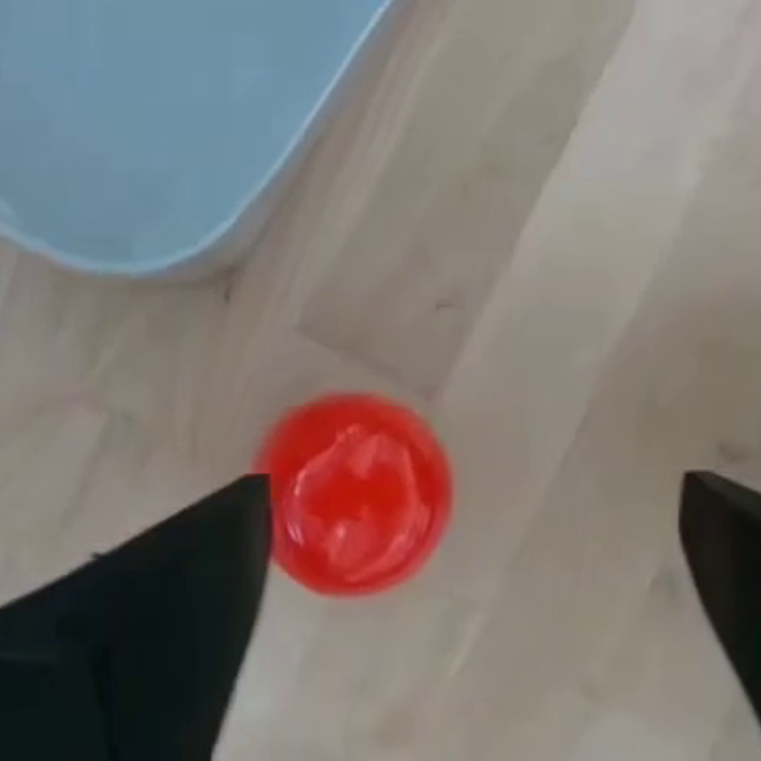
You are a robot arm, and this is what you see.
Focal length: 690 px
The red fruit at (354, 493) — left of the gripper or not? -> Yes.
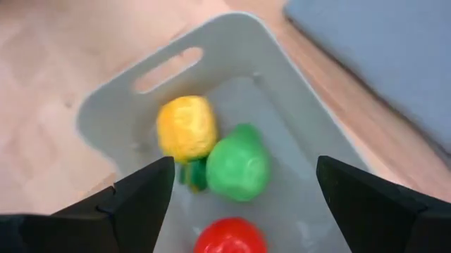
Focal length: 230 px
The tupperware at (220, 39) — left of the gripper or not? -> Yes.
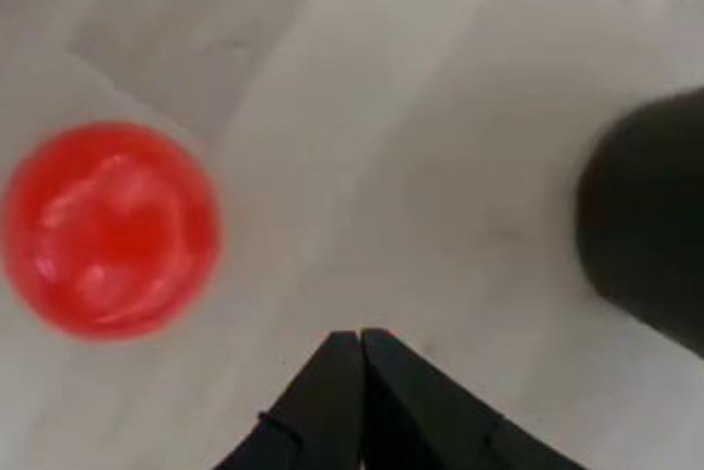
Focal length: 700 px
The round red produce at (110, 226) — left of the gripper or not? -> Yes.
